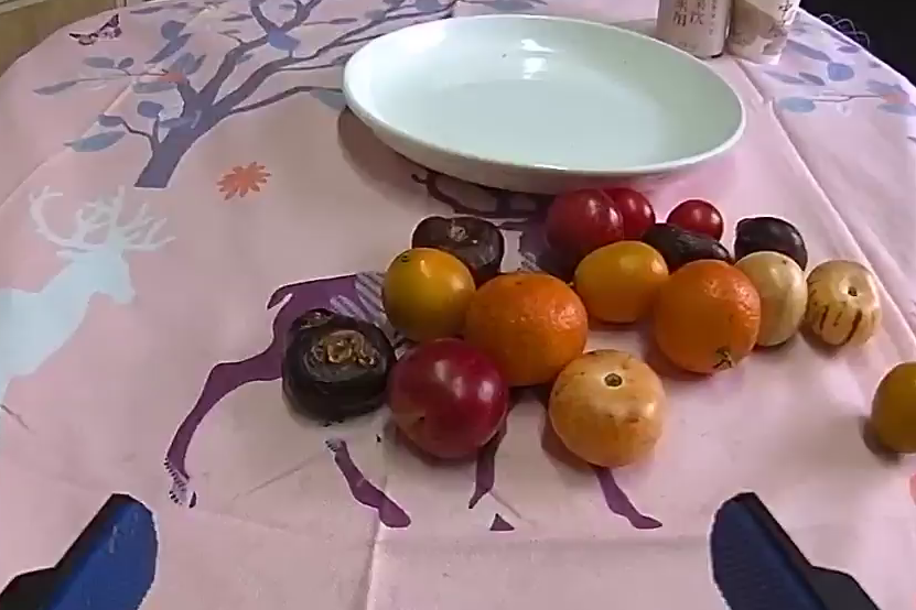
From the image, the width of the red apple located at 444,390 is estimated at 3.8 centimetres.
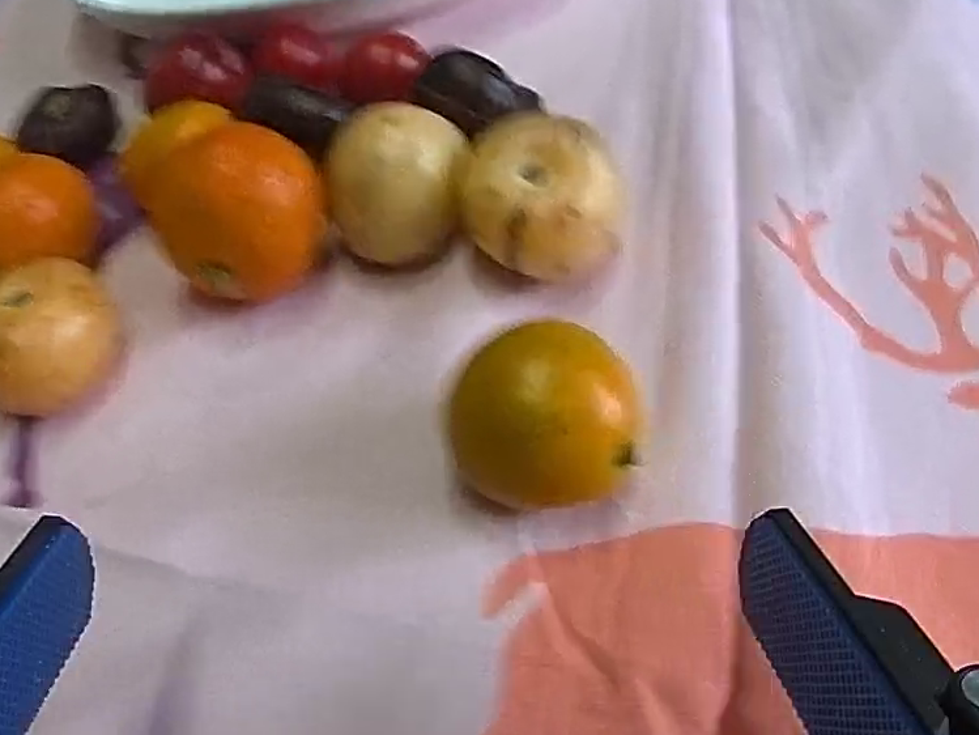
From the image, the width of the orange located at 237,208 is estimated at 4.4 centimetres.
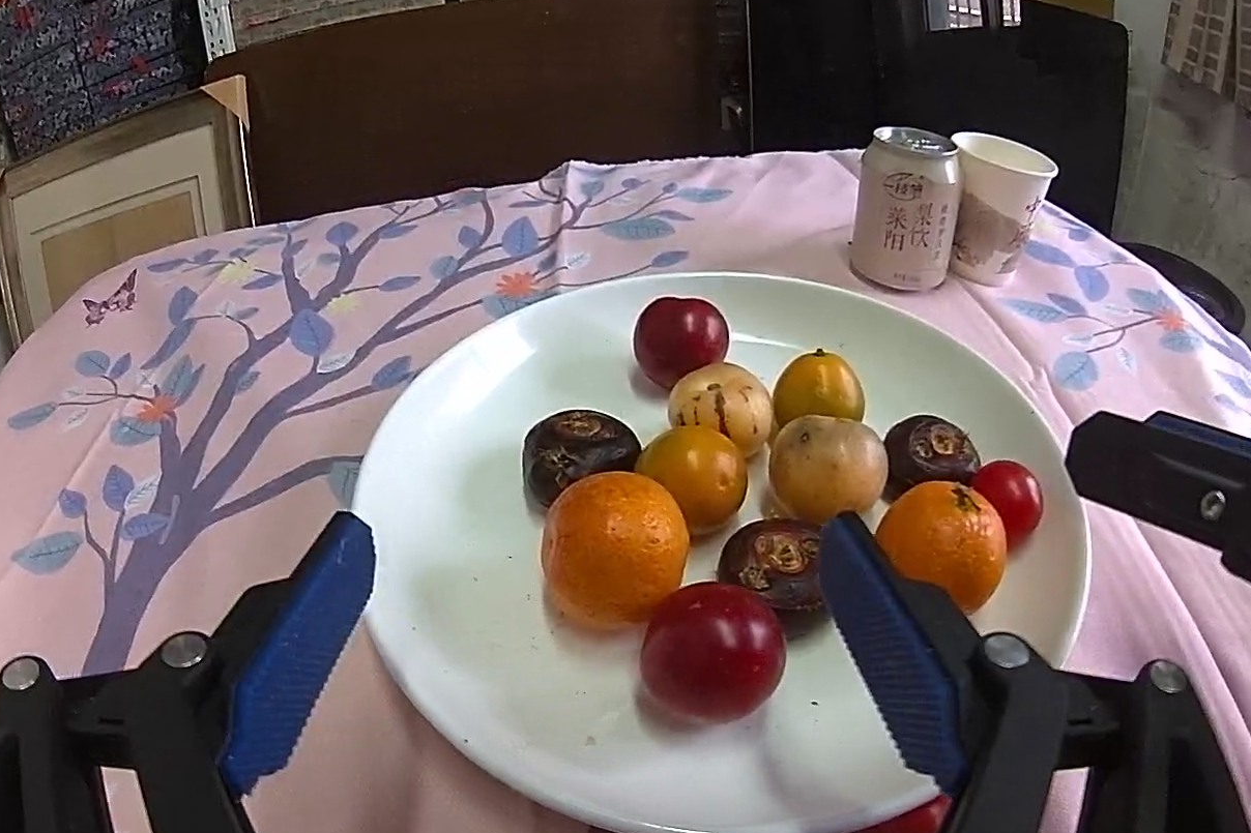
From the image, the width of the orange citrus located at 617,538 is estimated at 4.1 centimetres.
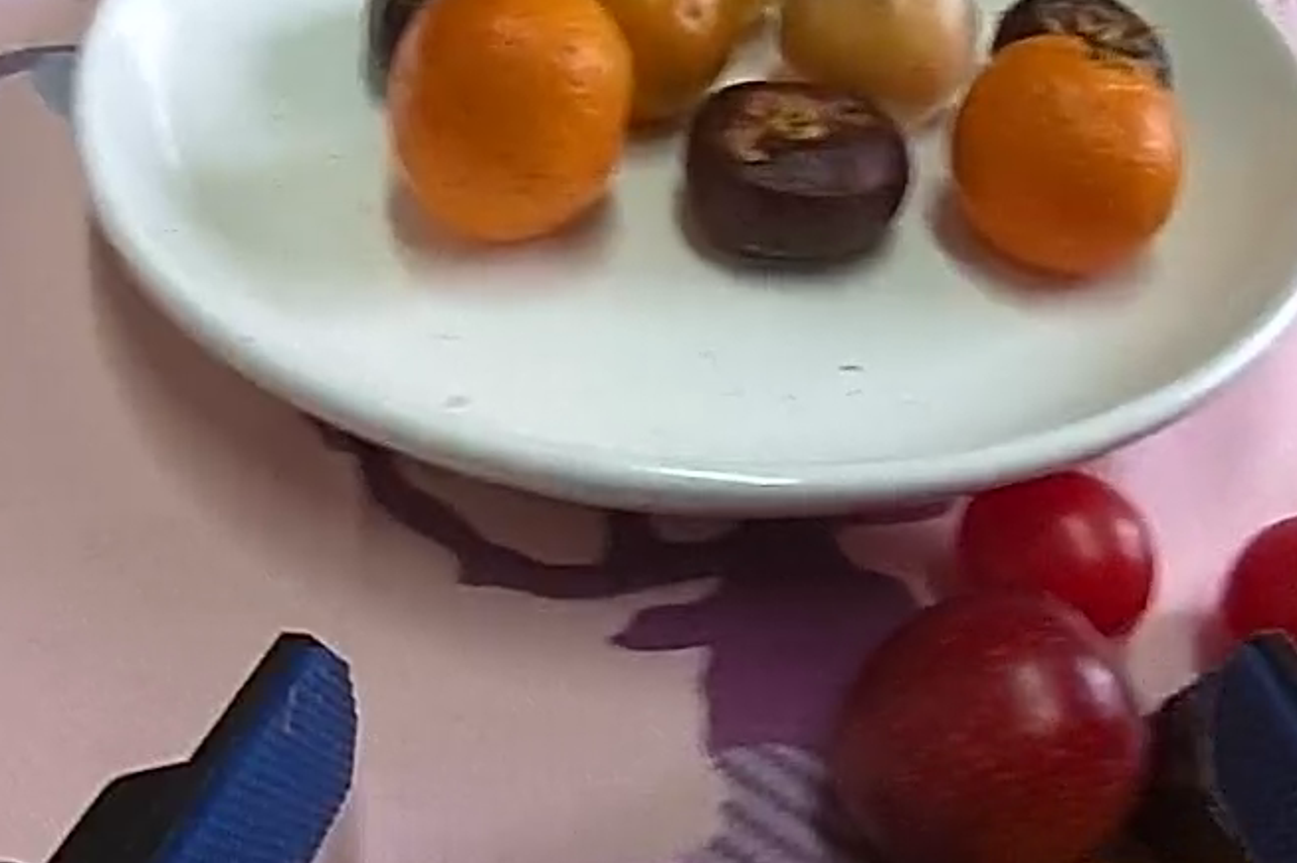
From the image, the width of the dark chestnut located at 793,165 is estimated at 4.0 centimetres.
